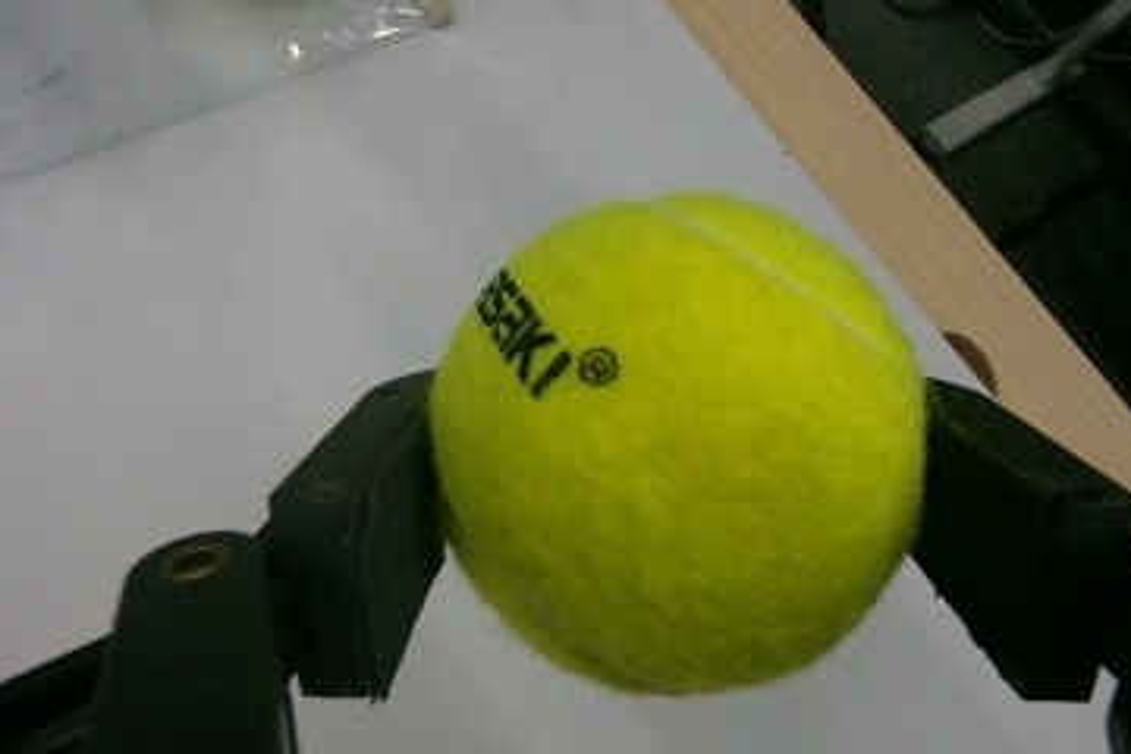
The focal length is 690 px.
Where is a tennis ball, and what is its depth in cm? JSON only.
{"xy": [680, 413], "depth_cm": 6.9}
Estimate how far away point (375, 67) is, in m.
0.308
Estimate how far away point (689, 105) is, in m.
0.346
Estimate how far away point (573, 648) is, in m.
0.078
